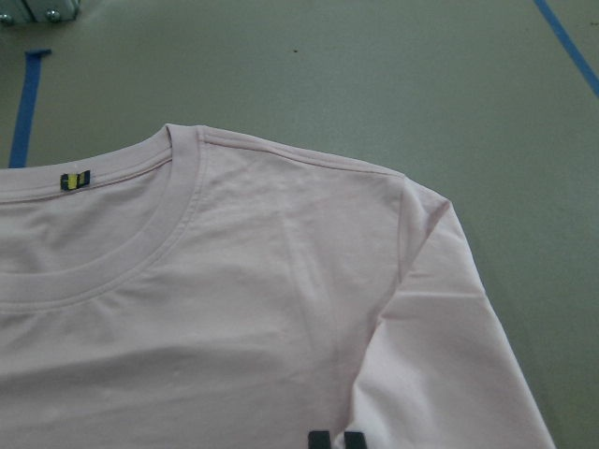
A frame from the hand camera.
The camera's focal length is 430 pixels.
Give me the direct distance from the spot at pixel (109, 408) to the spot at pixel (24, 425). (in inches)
Roughly 1.5 in.
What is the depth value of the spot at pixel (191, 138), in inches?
It's 11.0 in away.
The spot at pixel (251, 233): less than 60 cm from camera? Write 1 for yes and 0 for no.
1
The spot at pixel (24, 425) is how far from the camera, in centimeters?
19.7 cm, roughly.
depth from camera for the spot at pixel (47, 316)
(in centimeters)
I'd say 22.1 cm.
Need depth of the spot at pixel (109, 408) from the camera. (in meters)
I'd say 0.202 m.
